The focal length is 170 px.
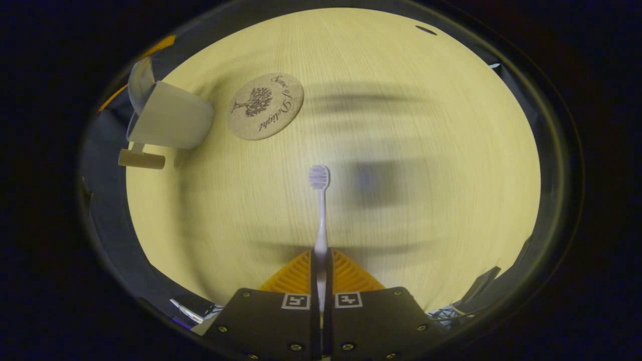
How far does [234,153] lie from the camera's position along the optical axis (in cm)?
13.1

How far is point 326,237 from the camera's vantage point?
123 millimetres

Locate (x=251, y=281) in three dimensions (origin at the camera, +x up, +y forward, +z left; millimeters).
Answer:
(-101, 141, 69)

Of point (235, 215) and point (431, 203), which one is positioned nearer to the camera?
point (431, 203)

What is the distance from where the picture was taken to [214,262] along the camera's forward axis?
0.148 meters

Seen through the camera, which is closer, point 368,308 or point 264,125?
point 368,308

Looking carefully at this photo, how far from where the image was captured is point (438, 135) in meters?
0.100

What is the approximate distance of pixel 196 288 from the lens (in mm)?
167

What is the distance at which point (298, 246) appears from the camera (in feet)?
0.419

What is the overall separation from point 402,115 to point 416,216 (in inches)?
3.60

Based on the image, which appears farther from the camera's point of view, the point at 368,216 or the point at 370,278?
the point at 368,216

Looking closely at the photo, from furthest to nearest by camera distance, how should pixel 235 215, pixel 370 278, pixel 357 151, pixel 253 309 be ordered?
1. pixel 235 215
2. pixel 357 151
3. pixel 370 278
4. pixel 253 309

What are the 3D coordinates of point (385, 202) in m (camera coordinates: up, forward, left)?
(-0.005, 0.113, -0.050)

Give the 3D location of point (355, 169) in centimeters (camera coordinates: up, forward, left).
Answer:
(2.2, 11.5, -2.8)

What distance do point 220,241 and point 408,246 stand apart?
174mm

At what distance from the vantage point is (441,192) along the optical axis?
10.4cm

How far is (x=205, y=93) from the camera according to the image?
0.135 m

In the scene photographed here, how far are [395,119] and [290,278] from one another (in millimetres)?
150

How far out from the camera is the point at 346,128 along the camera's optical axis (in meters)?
0.114

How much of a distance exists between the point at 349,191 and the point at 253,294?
98 mm

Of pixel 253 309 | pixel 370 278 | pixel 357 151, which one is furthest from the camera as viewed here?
pixel 357 151

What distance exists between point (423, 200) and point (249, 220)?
144 mm

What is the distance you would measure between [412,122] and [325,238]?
125 mm
